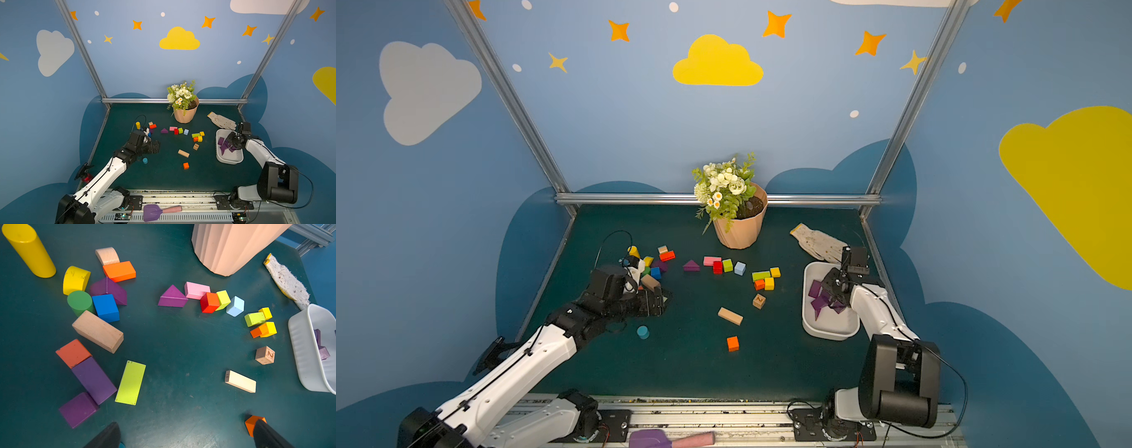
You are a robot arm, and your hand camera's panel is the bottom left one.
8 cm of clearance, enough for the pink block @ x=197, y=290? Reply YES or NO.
YES.

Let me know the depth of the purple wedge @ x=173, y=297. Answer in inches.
Approximately 10 in.

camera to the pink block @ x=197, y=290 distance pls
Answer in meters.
Around 0.30 m.

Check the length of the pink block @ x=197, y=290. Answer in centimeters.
It's 5 cm long.

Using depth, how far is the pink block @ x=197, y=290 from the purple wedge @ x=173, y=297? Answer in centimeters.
It's about 7 cm.

